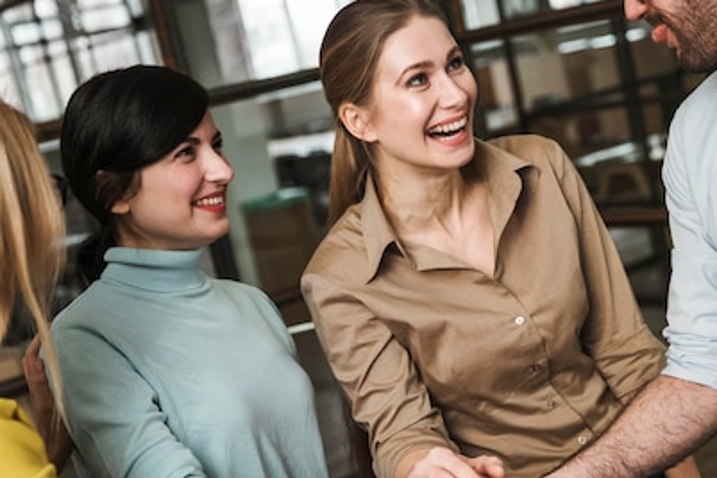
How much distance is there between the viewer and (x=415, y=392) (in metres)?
2.01

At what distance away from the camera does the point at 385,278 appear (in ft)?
6.76

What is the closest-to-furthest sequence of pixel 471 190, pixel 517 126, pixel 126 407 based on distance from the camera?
pixel 126 407 < pixel 471 190 < pixel 517 126

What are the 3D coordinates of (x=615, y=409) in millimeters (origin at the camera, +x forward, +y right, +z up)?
(2096, 433, -286)

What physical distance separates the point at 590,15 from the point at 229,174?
151cm

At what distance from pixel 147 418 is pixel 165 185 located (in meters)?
0.36

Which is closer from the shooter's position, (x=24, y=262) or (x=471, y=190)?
(x=24, y=262)

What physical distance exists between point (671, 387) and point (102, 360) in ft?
2.76

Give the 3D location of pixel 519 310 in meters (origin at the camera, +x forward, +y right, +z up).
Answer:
(2.02, 0.26, -0.12)

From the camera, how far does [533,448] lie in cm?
205

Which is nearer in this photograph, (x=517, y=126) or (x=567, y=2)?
(x=567, y=2)

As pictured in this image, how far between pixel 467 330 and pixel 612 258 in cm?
30

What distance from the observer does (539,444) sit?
6.71 ft

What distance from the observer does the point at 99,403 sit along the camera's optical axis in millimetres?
1757

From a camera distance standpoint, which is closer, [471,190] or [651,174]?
[471,190]

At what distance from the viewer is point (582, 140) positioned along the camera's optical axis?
372 centimetres

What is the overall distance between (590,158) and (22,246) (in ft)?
8.08

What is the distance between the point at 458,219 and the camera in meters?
2.13

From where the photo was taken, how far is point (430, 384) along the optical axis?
2046 mm

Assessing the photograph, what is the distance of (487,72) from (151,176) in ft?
5.91

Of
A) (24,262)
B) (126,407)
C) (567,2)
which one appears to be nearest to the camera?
(24,262)

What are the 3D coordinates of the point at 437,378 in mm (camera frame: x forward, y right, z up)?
(2026, 127, -225)

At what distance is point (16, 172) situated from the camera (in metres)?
1.42
